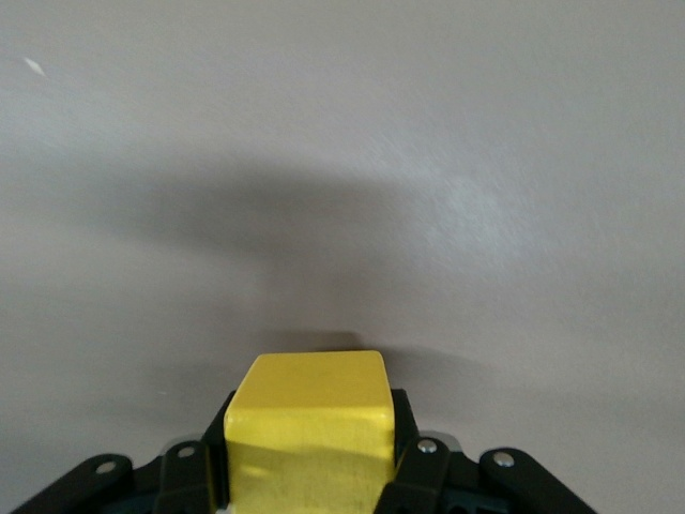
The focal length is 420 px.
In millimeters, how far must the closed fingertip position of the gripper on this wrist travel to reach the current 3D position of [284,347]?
33

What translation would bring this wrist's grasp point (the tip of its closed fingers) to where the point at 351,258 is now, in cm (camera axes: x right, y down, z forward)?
(1.4, -6.0, 1.4)

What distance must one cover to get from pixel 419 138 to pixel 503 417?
128 millimetres

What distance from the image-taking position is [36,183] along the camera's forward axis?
0.176 metres

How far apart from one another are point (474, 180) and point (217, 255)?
113 millimetres

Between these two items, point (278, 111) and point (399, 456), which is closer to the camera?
point (399, 456)

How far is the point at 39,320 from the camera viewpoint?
183 millimetres

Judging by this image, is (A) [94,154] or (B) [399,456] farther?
(A) [94,154]

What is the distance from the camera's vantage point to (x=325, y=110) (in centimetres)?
17.0

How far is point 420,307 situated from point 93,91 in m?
0.164

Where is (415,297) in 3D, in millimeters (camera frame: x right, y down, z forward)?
(30, 17, 179)

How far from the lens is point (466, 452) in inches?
7.43

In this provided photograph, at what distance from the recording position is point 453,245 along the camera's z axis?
176 mm

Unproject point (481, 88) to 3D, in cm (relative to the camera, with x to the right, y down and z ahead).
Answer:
(5.5, -6.9, 16.7)

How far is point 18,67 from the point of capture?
16.9 centimetres

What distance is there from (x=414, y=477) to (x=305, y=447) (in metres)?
0.033

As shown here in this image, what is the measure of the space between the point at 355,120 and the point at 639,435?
18.8 cm

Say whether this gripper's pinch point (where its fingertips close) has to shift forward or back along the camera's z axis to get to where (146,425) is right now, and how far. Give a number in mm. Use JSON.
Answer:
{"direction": "forward", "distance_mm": 25}

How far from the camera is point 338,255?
6.99 inches

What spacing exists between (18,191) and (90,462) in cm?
13.1

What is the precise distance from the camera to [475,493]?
10.2 centimetres

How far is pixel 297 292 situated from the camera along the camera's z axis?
18.0cm

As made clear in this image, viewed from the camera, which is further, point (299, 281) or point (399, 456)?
point (299, 281)

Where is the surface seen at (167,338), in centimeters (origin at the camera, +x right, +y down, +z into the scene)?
(-7.9, 3.6, 18.4)

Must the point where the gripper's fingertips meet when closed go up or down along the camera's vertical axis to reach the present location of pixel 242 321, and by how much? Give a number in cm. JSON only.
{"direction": "up", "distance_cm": 3.2}
